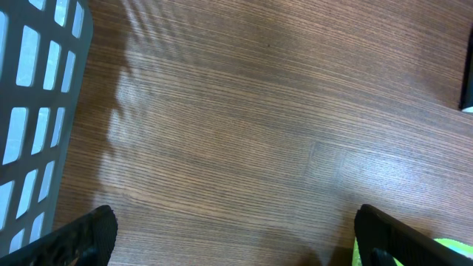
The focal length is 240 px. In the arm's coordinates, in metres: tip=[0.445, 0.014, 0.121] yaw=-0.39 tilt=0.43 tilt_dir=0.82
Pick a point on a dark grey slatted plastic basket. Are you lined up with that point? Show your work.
Dark grey slatted plastic basket: at (46, 29)
Spot straight below the gripper: (213, 161)
Gap right in the image ≈ -0.098 m
Gap up in the image ≈ 0.089 m
Image right, in the arm's axes = (cos(yaw), sin(yaw)) = (cos(-0.39), sin(-0.39)) = (0.925, -0.380)
Image up, in the arm's axes = (-sin(yaw), cos(yaw)) = (0.380, 0.925)
Move = gap right × image right + gap up × image up = -0.098 × (0.925, -0.380) + 0.089 × (0.380, 0.925) = (-0.057, 0.120) m
Goal = tip + move = (0.445, 0.014) + (-0.057, 0.120) = (0.388, 0.134) m
Length of the move = √((-0.057)² + 0.120²) = 0.133 m
Lined up (within 0.02 m)? 0.133 ≥ 0.02, so no
